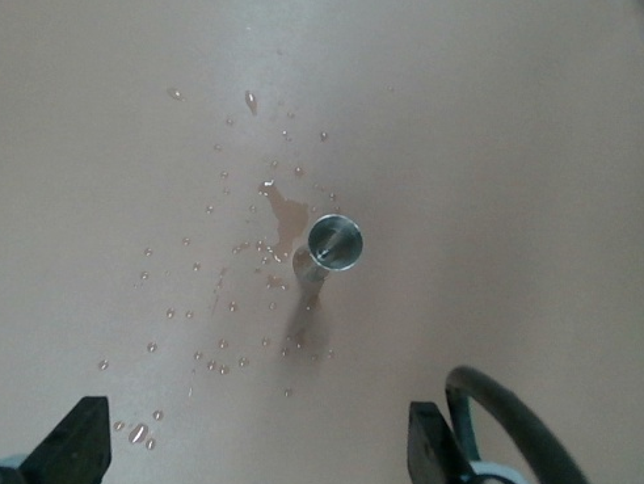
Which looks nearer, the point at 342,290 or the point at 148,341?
the point at 148,341

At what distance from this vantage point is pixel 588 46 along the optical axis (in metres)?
0.663

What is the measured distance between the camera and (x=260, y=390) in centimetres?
50.8

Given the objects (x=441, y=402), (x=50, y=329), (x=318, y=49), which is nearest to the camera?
(x=50, y=329)

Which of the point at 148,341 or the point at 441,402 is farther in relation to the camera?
the point at 441,402

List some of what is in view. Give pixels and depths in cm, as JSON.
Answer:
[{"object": "steel jigger", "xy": [327, 251], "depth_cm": 44.7}]

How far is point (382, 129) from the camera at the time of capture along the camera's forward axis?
0.585m

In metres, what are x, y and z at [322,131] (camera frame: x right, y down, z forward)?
(-0.001, -0.124, 0.570)

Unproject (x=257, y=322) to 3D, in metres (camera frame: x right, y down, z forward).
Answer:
(-0.066, 0.082, 0.520)

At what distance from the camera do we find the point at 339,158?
569 mm

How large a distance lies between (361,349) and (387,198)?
6.59 inches

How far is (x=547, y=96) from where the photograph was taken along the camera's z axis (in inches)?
25.08

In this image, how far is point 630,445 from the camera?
0.575m

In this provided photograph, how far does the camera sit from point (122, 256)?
504mm

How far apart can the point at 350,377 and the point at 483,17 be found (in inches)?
18.40

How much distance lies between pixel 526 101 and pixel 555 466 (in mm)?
601

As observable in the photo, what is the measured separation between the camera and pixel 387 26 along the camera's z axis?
2.007 ft

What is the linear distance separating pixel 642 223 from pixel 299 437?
1.562 ft
